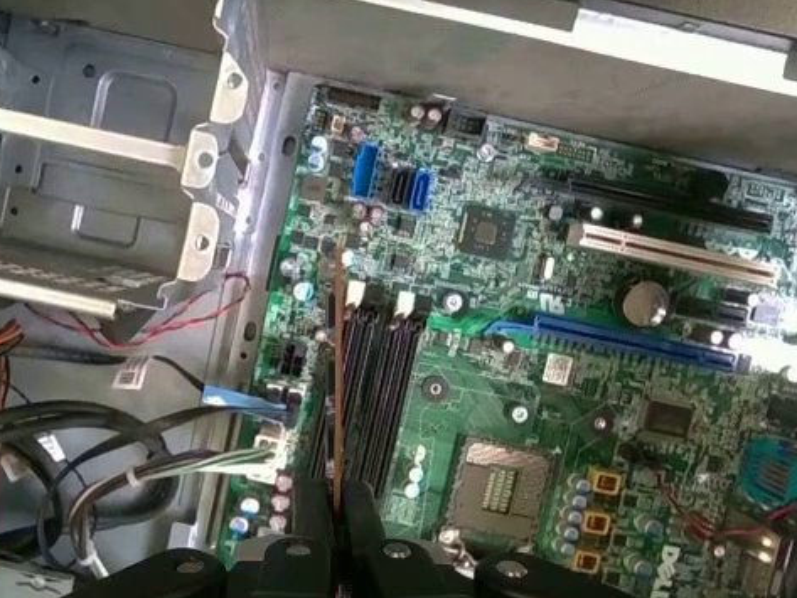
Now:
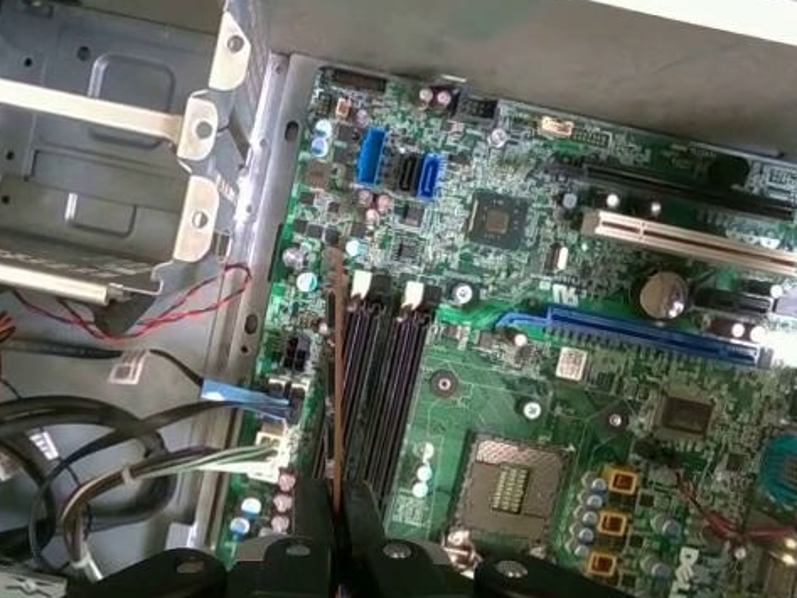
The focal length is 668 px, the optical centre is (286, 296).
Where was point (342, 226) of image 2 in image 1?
[337, 237]
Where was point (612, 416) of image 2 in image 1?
[597, 420]
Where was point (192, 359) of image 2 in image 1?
[194, 365]
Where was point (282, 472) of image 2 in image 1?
[279, 474]
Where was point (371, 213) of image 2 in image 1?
[365, 225]
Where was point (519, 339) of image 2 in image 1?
[507, 346]
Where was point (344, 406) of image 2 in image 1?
[343, 409]
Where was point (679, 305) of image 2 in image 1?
[662, 313]
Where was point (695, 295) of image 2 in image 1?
[676, 304]
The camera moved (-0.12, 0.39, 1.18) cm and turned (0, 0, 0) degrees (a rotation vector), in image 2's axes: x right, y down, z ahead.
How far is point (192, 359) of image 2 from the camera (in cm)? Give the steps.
Match in image 1: (194, 365)
Lens distortion: small
Without the rotation = (194, 365) rotated by (0, 0, 0) degrees = (194, 365)
Disparity in y = 365 - 359 = 6 px, too small to triangulate
Depth by eye ~ 29.4 cm
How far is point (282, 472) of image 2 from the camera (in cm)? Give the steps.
Match in image 1: (279, 474)
Lens distortion: small
Without the rotation = (279, 474) rotated by (0, 0, 0) degrees = (279, 474)
Disparity in x = 279 - 282 = -3 px, too small to triangulate
Depth by eye ~ 27.6 cm
